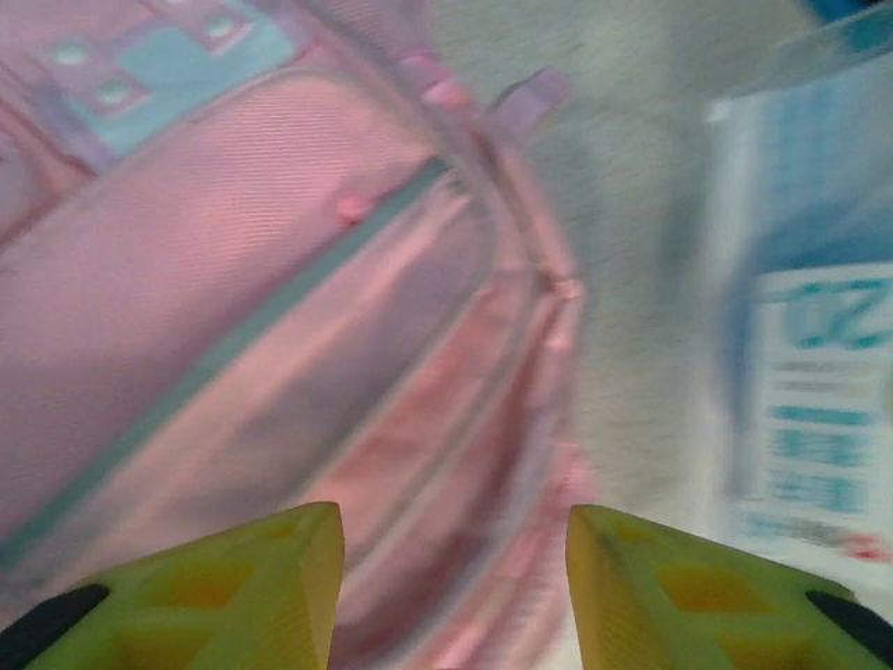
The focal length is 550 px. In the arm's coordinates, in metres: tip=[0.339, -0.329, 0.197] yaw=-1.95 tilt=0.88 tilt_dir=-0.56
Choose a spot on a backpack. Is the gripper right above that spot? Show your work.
Backpack: pixel (279, 307)
Where the gripper would land: (388, 543)
Error right in the image ≈ -0.047 m
Error up in the image ≈ 0.082 m
Image right, in the arm's axes = (cos(yaw), sin(yaw)) = (cos(-1.95), sin(-1.95)) = (-0.370, -0.929)
Image up, in the arm's axes = (-sin(yaw), cos(yaw)) = (0.929, -0.370)
Move = error right × image right + error up × image up = -0.047 × (-0.370, -0.929) + 0.082 × (0.929, -0.370) = (0.094, 0.013) m
New position = tip + move = (0.339, -0.329) + (0.094, 0.013) = (0.433, -0.316) m
Length of the move = √(0.094² + 0.013²) = 0.095 m
Lined up (within 0.02 m)? 0.095 ≥ 0.02, so no
